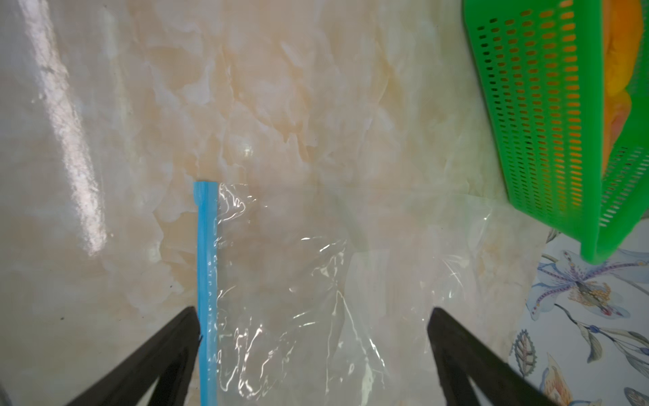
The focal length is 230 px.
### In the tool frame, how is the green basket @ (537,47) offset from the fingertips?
The fingertips will meet the green basket @ (537,47) after a gripper-frame move of 6.5 in to the right, 4.1 in up and 5.5 in forward.

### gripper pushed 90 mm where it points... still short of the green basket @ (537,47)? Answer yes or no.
yes

